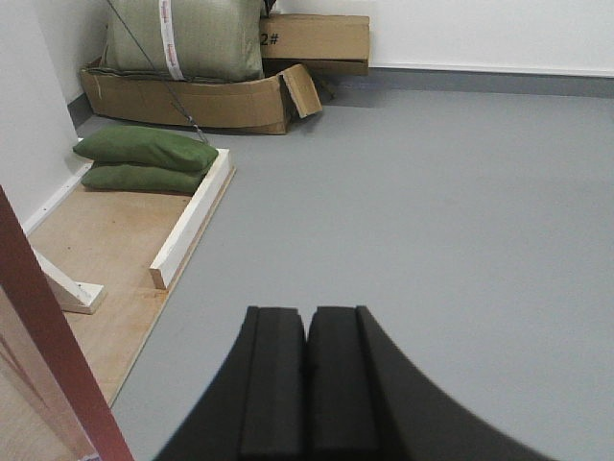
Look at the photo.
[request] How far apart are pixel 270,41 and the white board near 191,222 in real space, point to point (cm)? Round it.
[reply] 103
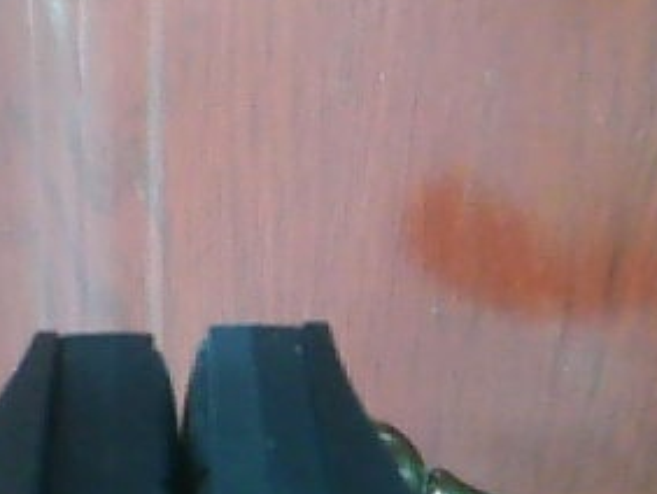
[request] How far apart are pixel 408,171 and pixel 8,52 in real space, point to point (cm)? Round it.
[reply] 8
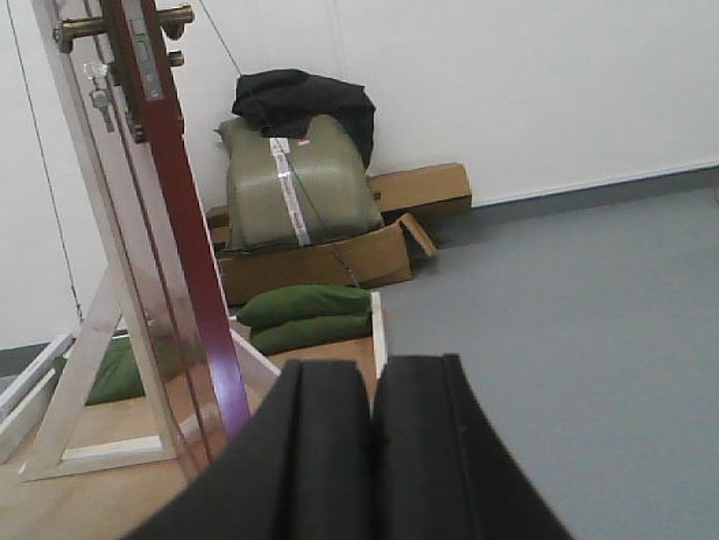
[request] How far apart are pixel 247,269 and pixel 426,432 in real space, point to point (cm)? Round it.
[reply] 262
